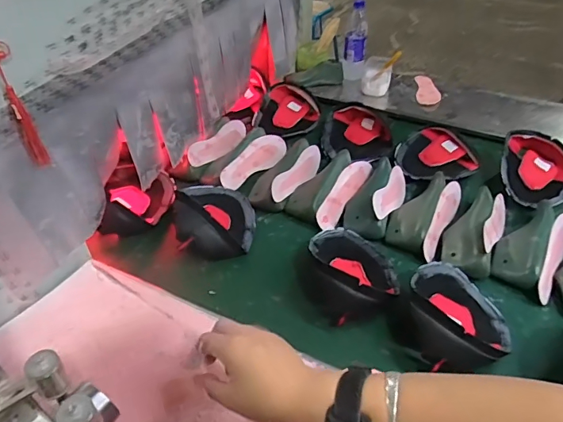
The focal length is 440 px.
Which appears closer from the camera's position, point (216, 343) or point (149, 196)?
point (216, 343)

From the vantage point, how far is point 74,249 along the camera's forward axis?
0.78 m

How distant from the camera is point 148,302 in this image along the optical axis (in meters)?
0.75

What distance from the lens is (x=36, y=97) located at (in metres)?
0.64

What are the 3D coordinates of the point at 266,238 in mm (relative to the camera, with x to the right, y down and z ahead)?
(-30, 56, 911)

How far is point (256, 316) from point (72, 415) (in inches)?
16.41

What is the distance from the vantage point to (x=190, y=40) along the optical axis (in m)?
0.90

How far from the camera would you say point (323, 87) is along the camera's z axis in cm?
138.2

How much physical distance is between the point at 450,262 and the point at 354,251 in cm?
18.1

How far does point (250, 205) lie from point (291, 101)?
412 millimetres

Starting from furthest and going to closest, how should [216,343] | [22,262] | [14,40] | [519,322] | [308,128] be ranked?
[308,128] > [519,322] > [22,262] > [14,40] > [216,343]

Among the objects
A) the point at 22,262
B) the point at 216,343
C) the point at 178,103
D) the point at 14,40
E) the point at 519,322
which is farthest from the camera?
the point at 178,103

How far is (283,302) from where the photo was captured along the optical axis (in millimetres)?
783

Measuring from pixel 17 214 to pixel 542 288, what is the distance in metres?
0.88

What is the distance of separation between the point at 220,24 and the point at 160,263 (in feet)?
1.75

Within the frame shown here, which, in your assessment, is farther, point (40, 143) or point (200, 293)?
point (200, 293)

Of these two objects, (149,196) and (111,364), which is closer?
(111,364)

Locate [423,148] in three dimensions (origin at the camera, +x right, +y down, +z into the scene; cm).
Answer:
(35.8, -15.7, 111.9)

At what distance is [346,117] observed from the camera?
3.972 ft

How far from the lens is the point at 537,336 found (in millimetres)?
753

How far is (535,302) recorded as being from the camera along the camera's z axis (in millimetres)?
781

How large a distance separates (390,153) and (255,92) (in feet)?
1.43

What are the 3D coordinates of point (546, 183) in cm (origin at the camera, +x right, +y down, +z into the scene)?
(60.4, -6.2, 101.3)
